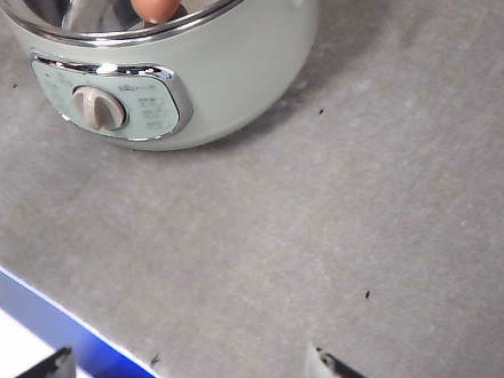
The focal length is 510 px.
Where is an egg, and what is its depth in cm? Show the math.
Pixel: (151, 7)
Edges: (133, 5), (179, 5)
Apparent size = 179 - 133 = 46 px
Actual size ≈ 3.7 cm
Depth = focal length · actual size / apparent size = 510 · 3.7 / 46 = 41.0 cm
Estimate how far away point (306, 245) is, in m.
0.39
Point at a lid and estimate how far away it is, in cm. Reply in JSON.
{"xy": [72, 15], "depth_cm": 44.5}
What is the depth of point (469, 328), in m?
0.35
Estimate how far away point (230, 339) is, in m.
0.38
